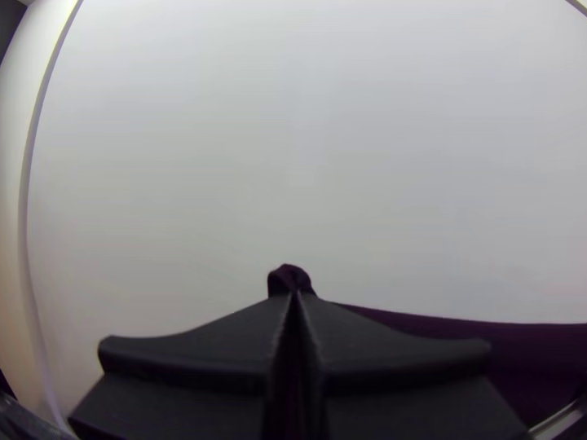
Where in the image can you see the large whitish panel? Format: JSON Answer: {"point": [360, 162]}
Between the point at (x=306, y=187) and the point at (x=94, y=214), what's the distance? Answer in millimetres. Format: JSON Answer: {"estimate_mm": 377}
